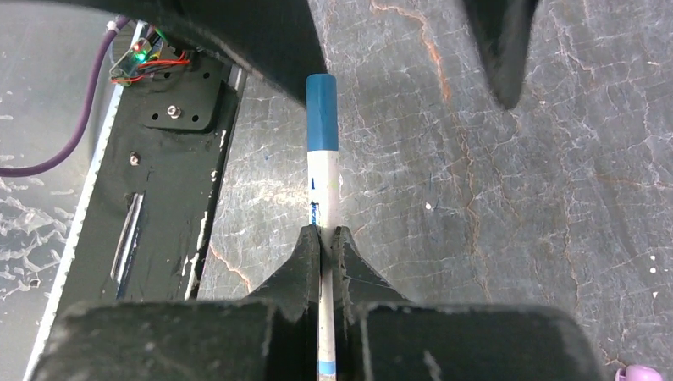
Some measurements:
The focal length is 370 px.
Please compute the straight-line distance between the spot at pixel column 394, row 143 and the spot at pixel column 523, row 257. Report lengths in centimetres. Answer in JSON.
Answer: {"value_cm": 11.4}
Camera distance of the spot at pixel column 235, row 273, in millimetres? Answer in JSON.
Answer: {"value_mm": 269}
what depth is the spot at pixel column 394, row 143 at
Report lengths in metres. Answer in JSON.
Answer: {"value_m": 0.268}
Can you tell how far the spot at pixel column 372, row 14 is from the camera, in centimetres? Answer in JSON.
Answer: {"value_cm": 30.1}
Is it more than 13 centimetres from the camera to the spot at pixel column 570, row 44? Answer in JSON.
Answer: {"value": true}
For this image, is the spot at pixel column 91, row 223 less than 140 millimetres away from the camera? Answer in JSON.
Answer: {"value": false}
